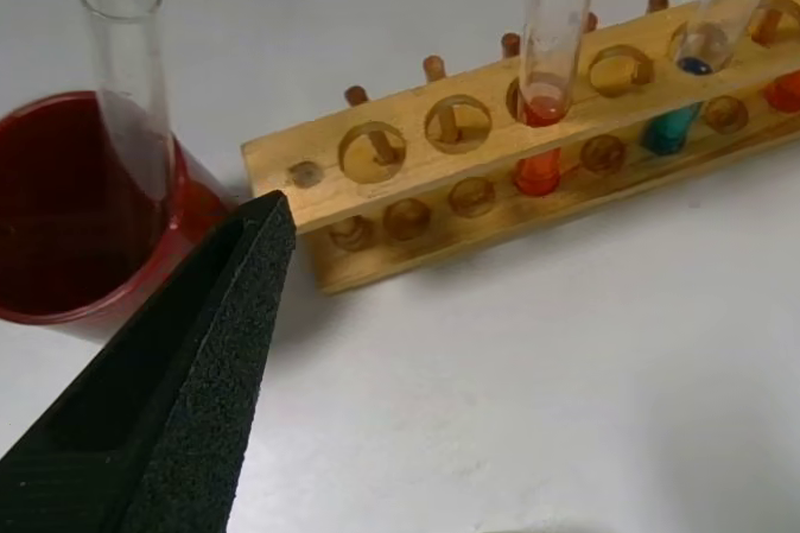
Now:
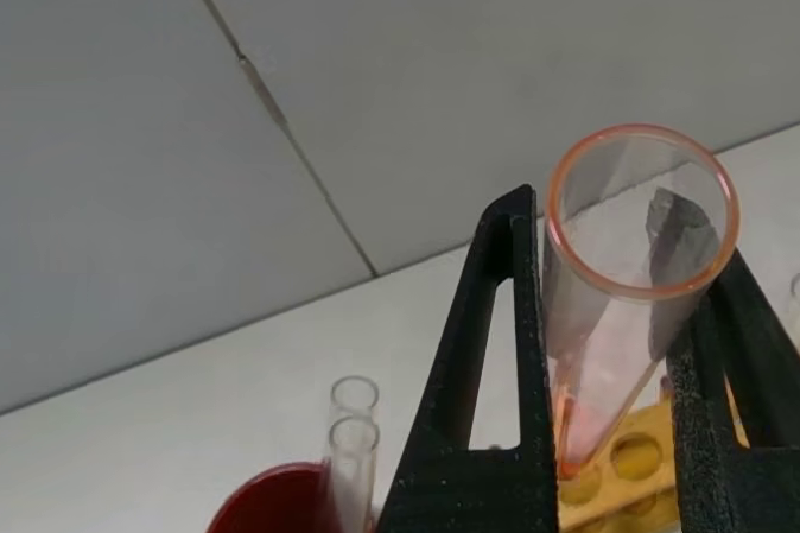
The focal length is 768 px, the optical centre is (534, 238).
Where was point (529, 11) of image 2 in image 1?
out of view
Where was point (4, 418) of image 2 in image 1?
out of view
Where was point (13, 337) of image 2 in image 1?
out of view
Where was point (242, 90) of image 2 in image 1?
out of view
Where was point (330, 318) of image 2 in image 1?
out of view
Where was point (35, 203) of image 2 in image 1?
out of view
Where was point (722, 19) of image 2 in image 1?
out of view
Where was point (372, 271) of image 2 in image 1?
out of view
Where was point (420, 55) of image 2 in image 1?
out of view
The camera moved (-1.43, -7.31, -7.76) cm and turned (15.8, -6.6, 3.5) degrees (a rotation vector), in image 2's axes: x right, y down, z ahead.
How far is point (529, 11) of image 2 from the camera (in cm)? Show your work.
Same point in image 1: out of view, so can't triangulate
Depth by eye ~ 38.6 cm
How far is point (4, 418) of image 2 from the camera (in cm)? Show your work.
Same point in image 1: out of view, so can't triangulate
Depth by eye ~ 51.5 cm
